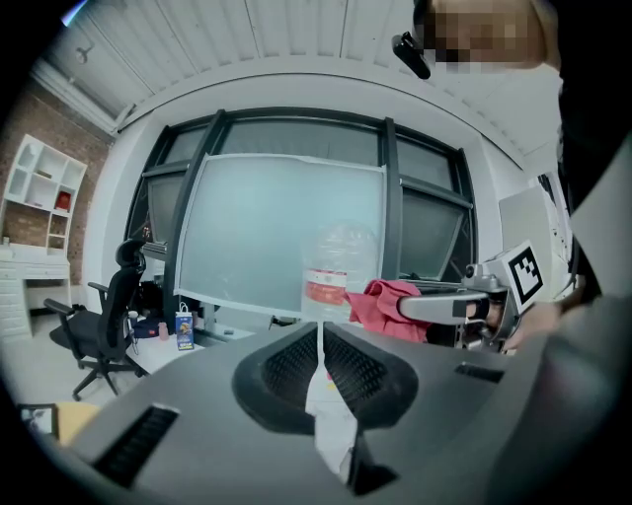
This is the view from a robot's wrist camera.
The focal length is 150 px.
> What's the camera depth reading for the spot at pixel (244, 144)?
~117.8 cm
> Range to the spot at pixel (313, 128)?
~120.2 cm
> I'd like the distance from the camera to the spot at pixel (365, 194).
~110.3 cm
> From the camera, how far is the spot at pixel (332, 136)?
~119.6 cm
> Looking at this photo, what's the depth of the spot at pixel (291, 129)?
~119.8 cm
> Between the spot at pixel (244, 144) and the spot at pixel (368, 144), how far is it?
~120.0 cm
> depth from camera for the spot at pixel (368, 144)
~119.9 cm
